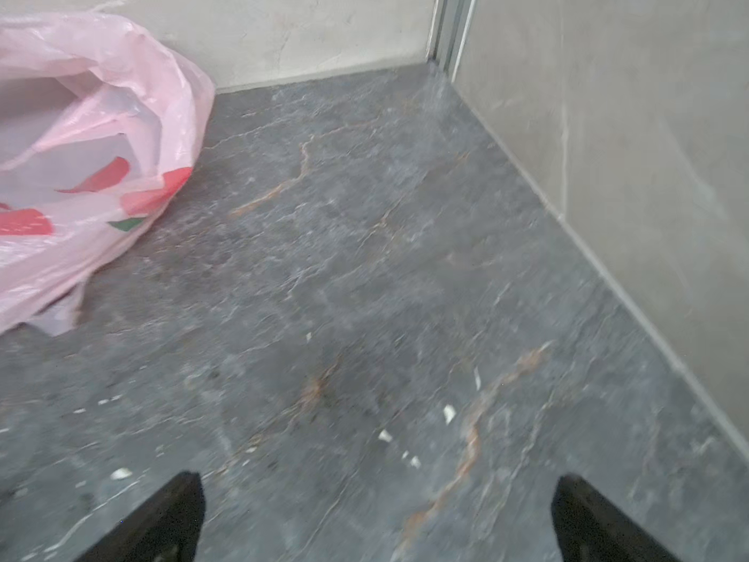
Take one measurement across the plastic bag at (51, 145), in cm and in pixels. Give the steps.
True span ≈ 26.7 cm
Edge pixels: (51, 14), (51, 334)
Span in the image = 334 − 14 = 320 px
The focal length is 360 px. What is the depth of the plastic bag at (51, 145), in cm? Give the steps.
Distance from the camera = focal length × true span ÷ span in the image = 360 × 26.7 ÷ 320 = 30.0 cm
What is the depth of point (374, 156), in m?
0.374
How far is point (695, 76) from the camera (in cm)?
27.6
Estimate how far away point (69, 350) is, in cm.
25.2
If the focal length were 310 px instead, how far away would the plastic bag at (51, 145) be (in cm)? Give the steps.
Distance from the camera = focal length × true span ÷ span in the image = 310 × 26.7 ÷ 320 = 25.9 cm
